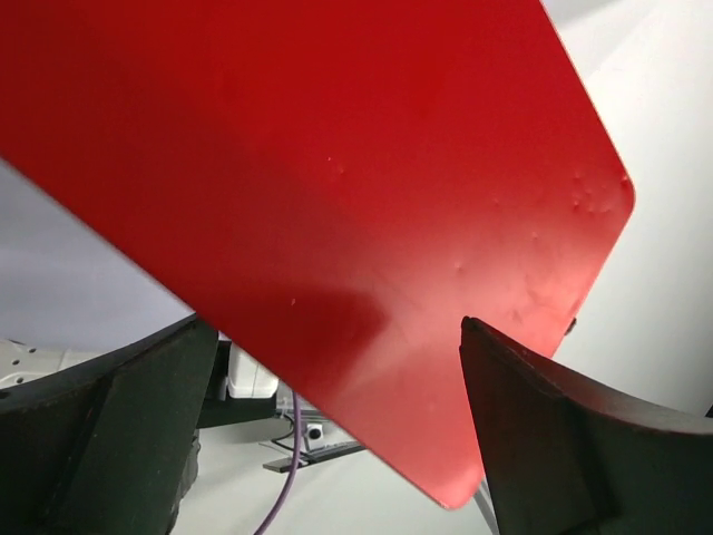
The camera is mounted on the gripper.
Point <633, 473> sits 6 cm from the camera.
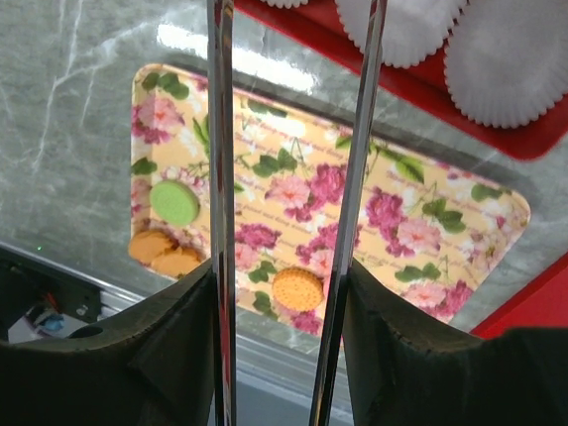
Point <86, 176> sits 37 cm from the camera.
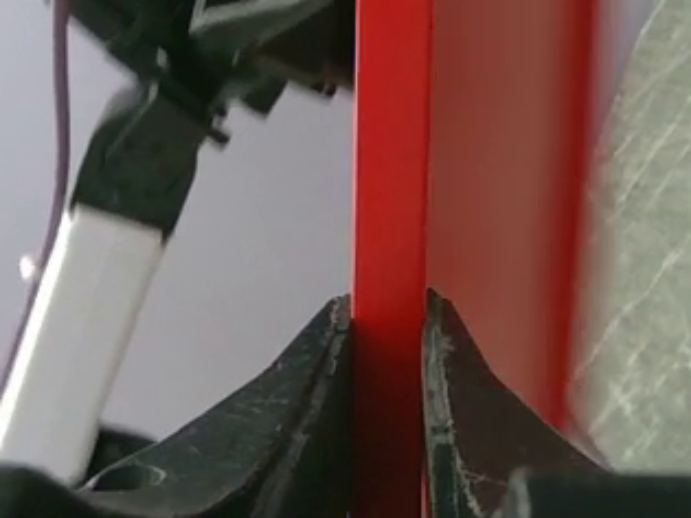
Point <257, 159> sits 81 cm from the camera.
